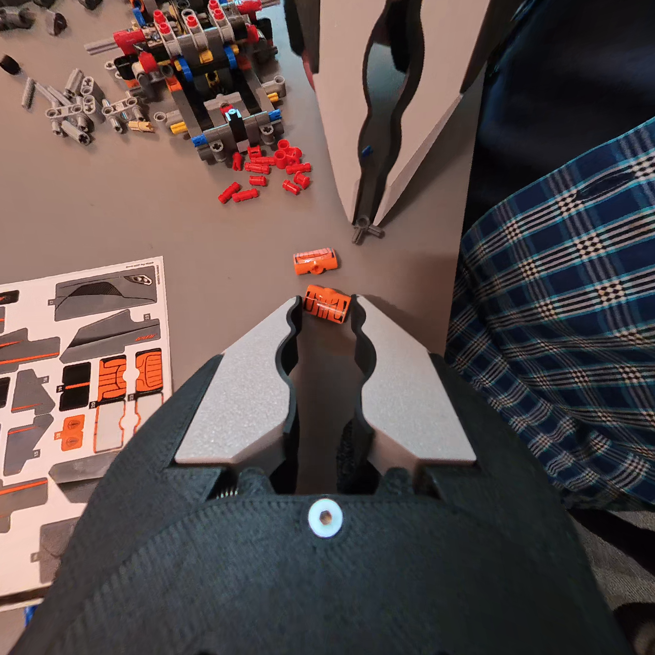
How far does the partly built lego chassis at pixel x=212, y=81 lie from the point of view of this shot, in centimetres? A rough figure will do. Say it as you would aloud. eighteen centimetres
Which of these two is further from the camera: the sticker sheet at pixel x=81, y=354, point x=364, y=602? the sticker sheet at pixel x=81, y=354
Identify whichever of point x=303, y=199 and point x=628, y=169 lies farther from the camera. point x=303, y=199
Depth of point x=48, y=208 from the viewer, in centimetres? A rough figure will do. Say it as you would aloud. seventeen centimetres
